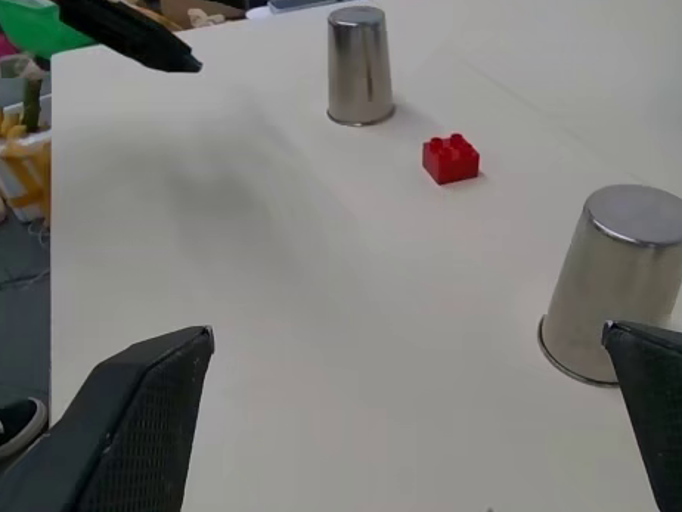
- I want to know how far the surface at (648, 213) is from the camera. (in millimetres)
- 246 millimetres.
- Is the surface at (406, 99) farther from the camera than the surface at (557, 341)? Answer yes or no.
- Yes.
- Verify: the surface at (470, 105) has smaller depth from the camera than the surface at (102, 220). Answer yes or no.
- No.
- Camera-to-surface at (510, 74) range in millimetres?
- 567 millimetres.
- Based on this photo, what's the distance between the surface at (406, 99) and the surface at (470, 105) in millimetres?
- 57 millimetres.
